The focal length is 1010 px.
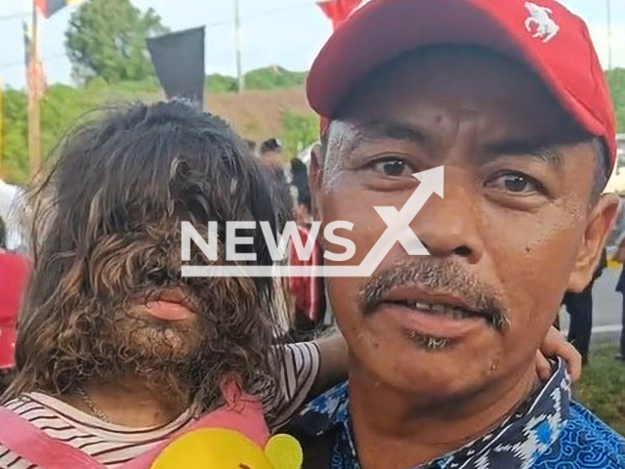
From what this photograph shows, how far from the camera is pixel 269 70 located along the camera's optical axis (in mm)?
38875

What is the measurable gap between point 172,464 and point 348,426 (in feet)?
0.78

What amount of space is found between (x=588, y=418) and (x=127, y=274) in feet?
2.14

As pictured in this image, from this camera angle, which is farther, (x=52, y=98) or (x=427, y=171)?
(x=52, y=98)

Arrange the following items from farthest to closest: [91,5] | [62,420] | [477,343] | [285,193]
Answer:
[91,5] → [285,193] → [62,420] → [477,343]

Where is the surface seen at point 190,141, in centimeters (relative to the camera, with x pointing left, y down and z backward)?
(19, -14, -156)

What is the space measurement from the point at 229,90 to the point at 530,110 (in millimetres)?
34753

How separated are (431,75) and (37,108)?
1798cm

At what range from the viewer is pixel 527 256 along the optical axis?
1146mm

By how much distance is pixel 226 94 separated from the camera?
1303 inches

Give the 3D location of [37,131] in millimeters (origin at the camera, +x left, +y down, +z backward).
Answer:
(4800, -1799, -17625)

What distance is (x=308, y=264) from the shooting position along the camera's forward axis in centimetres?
452

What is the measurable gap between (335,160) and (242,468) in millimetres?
432

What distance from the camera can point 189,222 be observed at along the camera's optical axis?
1479mm

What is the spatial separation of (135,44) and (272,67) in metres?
7.17

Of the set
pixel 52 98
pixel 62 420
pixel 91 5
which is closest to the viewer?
pixel 62 420

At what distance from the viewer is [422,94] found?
1.18 metres

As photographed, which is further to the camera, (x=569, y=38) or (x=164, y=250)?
(x=164, y=250)

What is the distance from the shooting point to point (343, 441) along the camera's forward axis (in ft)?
4.43

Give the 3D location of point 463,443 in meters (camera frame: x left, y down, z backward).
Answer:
(-0.18, 0.26, -1.24)

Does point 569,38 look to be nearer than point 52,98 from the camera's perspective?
Yes

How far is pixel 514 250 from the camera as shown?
1.14 m

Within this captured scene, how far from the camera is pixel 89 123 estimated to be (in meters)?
1.64
